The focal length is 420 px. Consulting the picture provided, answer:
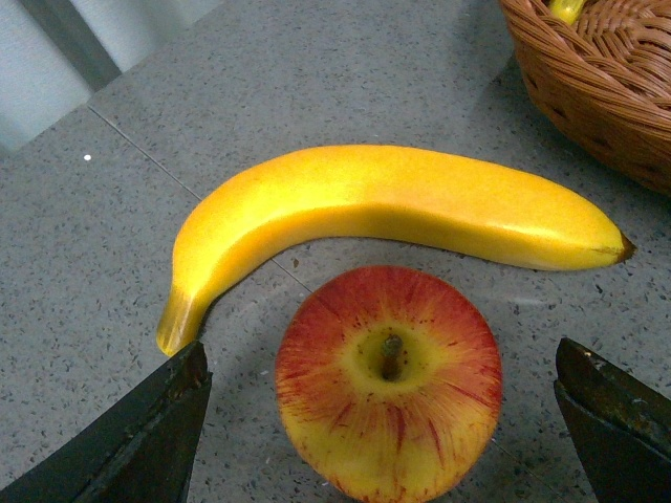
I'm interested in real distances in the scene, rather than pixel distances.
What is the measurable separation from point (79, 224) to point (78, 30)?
0.150 m

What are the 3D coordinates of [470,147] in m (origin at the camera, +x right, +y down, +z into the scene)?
(0.071, -0.058, 0.219)

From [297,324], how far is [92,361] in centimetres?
12.7

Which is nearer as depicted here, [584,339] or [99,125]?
[584,339]

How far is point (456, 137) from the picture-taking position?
0.223m

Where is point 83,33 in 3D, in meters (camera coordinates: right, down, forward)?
(-0.175, -0.156, 0.288)

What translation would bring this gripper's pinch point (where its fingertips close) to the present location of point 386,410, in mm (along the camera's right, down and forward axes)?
(4, 17, 3)

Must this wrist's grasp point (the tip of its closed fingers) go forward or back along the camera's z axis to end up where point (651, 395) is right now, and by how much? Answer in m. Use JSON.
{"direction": "back", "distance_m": 0.022}

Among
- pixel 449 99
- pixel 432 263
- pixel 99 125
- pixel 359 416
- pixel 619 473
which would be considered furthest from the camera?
pixel 99 125

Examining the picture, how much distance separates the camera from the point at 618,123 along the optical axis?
5.92 inches

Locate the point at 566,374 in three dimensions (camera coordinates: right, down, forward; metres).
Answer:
(0.053, 0.027, 0.095)

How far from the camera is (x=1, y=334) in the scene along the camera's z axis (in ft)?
0.676

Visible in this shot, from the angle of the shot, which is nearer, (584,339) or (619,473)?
(619,473)

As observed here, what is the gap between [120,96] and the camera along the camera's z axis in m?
0.290

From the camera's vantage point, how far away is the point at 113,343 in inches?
7.67

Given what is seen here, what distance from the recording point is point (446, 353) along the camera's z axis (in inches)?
4.40

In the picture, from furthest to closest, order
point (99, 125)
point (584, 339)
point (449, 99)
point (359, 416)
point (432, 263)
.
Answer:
point (99, 125) > point (449, 99) > point (432, 263) > point (584, 339) > point (359, 416)

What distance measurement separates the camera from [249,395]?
17.4 centimetres

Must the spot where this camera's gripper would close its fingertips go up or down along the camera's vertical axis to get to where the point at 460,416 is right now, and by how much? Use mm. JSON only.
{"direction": "down", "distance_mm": 18}

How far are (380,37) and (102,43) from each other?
0.198 metres

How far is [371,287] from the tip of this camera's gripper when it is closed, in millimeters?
25

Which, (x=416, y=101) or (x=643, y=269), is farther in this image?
(x=416, y=101)

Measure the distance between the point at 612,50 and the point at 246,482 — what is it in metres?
0.268

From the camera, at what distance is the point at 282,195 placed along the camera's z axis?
0.179 m

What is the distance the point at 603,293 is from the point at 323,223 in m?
0.120

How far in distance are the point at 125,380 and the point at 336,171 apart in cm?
13.1

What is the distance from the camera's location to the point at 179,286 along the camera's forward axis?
0.181 meters
